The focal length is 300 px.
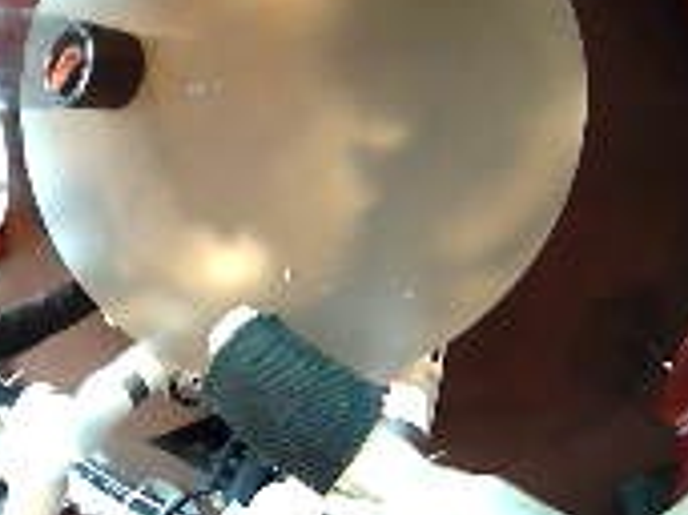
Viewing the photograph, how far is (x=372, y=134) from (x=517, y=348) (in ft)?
3.902

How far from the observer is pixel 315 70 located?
285 mm

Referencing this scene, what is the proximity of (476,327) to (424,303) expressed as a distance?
957 millimetres

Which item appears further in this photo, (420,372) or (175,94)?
(420,372)

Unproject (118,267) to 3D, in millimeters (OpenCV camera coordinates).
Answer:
(-375, 18, 420)

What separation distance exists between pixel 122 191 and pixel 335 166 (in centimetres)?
32.5

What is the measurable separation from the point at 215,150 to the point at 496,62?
31.7 centimetres

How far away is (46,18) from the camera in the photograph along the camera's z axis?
0.156 m

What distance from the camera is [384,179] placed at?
310 millimetres

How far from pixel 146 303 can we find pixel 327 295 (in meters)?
0.314

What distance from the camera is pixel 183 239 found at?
0.376 meters

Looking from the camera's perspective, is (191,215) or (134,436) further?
(134,436)

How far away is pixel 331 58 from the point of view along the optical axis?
10.96 inches

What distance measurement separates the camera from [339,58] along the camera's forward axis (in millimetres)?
278

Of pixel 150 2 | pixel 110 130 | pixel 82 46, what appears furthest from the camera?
pixel 110 130

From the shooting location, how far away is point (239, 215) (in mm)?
350

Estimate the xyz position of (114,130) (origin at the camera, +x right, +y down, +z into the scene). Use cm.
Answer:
(-32.3, -19.4, 34.0)

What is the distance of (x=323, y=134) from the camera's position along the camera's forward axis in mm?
306

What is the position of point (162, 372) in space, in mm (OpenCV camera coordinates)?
(-330, 224, 484)

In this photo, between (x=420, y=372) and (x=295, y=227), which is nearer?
(x=295, y=227)

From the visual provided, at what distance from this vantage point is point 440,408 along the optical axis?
1324 mm

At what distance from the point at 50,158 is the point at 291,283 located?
51.9cm

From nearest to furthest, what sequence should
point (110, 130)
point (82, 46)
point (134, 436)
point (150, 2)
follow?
point (82, 46) → point (150, 2) → point (110, 130) → point (134, 436)
